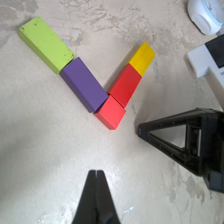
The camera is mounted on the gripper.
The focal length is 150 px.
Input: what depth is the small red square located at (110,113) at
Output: The z-distance from the camera to the small red square located at (110,113) is 18.7 cm.
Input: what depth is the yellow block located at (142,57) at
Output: The z-distance from the camera to the yellow block located at (142,57) is 24.9 cm.
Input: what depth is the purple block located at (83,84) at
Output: The z-distance from the camera to the purple block located at (83,84) is 18.1 cm.
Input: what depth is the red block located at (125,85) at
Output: The z-distance from the camera to the red block located at (125,85) is 21.1 cm.
